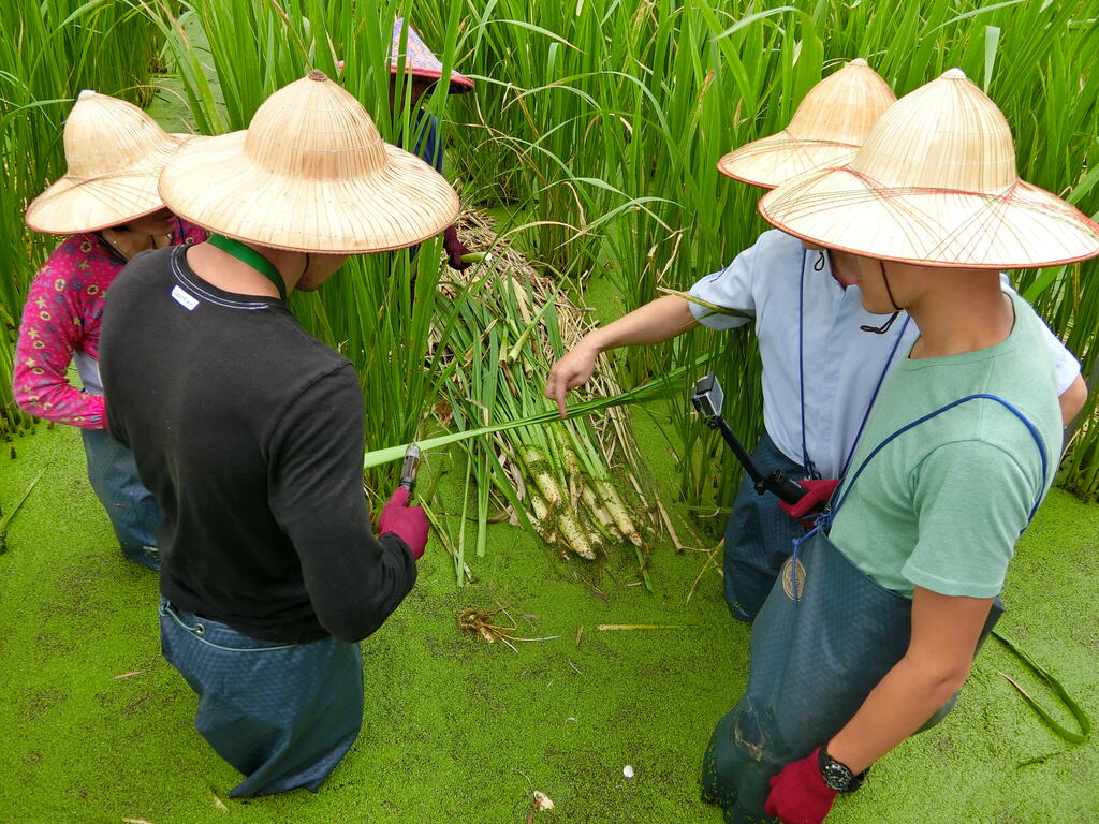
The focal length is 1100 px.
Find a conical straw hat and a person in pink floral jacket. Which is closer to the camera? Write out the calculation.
Conical straw hat: pixel (310, 178), depth ≈ 180.0 cm
Person in pink floral jacket: pixel (82, 289), depth ≈ 237.6 cm
Compare the depths: 180.0 < 237.6
Answer: conical straw hat
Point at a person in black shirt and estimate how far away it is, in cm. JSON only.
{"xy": [265, 428], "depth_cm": 168.4}
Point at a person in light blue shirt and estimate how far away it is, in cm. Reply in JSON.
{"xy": [792, 337], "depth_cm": 225.8}
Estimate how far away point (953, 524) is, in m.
1.655
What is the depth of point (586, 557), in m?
2.937
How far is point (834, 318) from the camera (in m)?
2.179
